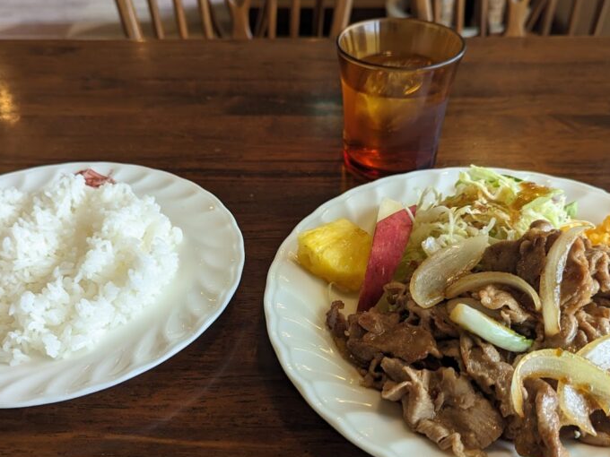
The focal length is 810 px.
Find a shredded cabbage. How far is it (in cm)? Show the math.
Pixel: (483, 211)
Edge pixels: (412, 230), (563, 194)
Size in the image = √((563 - 412)² + (230 - 194)²) = 155 px
True size ≈ 8.2 cm
Depth = focal length × true size / size in the image = 810 × 8.2 / 155 = 42.9 cm
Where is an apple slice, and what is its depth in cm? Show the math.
Pixel: (386, 249)
Edge pixels: (364, 310), (400, 203)
Size in the image = √((400 - 364)² + (310 - 203)²) = 113 px
True size ≈ 5.6 cm
Depth = focal length × true size / size in the image = 810 × 5.6 / 113 = 40.1 cm
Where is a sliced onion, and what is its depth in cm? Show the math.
Pixel: (555, 279)
Edge pixels: (545, 334), (572, 227)
Size in the image = √((572 - 545)² + (334 - 227)²) = 110 px
True size ≈ 4.8 cm
Depth = focal length × true size / size in the image = 810 × 4.8 / 110 = 35.3 cm
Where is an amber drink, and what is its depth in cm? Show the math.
Pixel: (395, 92)
Edge pixels: (382, 175), (407, 19)
Size in the image = √((407 - 382)² + (175 - 19)²) = 158 px
True size ≈ 9.4 cm
Depth = focal length × true size / size in the image = 810 × 9.4 / 158 = 48.2 cm
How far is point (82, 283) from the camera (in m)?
0.390
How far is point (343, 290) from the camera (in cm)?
40.9
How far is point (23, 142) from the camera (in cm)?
53.2
